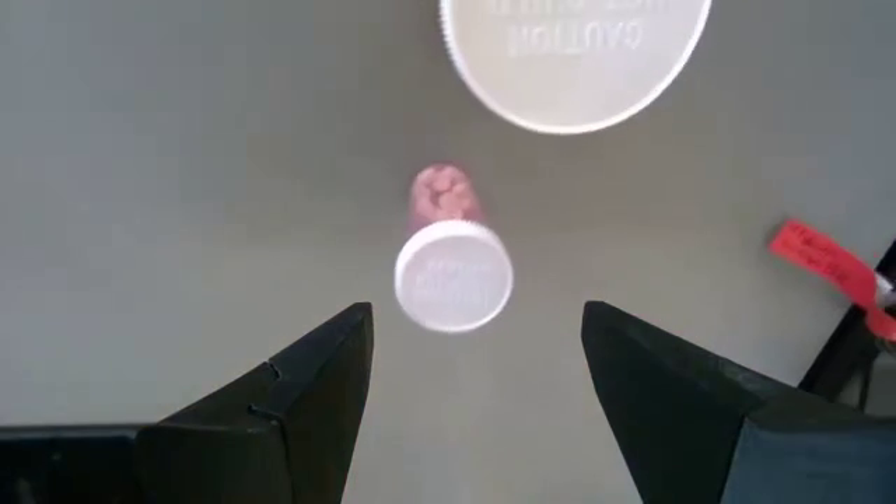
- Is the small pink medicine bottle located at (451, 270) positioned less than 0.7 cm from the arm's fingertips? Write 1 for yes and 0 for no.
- 0
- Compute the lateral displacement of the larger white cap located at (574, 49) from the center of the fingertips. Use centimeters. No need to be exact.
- Right by 1 cm
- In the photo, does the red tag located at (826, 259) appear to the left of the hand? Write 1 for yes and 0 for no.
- 0
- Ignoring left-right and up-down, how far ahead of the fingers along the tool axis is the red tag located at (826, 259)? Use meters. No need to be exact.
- Roughly 0.06 m
